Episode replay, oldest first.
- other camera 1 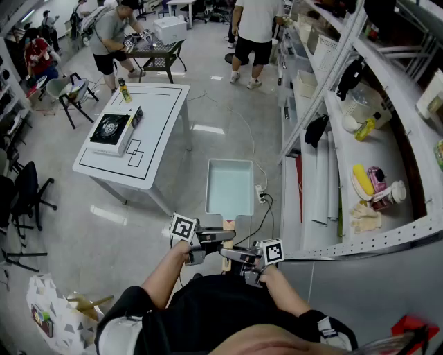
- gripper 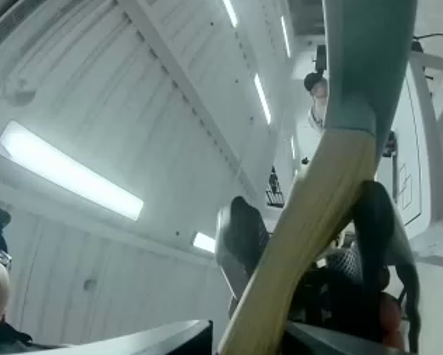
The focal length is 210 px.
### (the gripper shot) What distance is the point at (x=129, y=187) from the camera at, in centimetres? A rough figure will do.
223 cm

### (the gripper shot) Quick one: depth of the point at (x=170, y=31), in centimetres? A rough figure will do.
248 cm

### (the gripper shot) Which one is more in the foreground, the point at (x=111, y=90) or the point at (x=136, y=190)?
the point at (x=111, y=90)

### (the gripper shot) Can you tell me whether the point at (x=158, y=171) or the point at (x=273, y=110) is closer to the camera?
the point at (x=158, y=171)

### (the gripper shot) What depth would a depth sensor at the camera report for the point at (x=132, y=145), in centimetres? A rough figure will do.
224 cm

